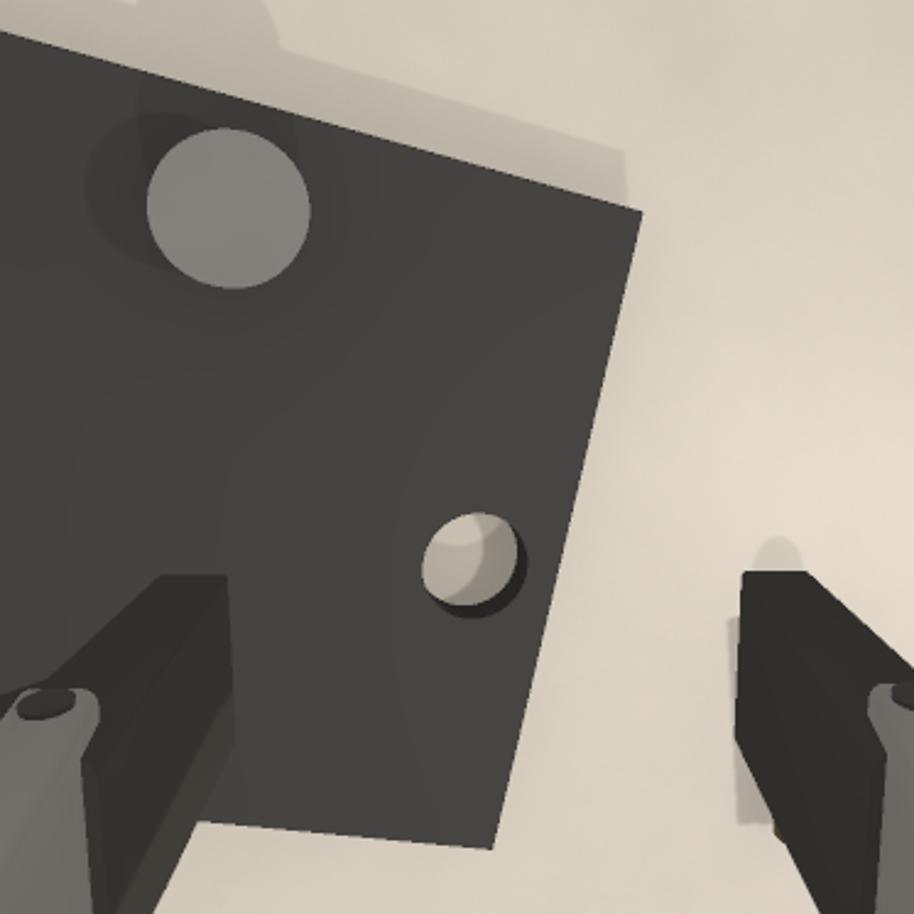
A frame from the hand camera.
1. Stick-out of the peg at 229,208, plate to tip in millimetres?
~16 mm.
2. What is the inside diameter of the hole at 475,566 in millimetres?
~29 mm.
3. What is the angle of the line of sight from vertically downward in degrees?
~15°.
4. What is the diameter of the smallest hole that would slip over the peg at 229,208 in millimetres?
~37 mm.
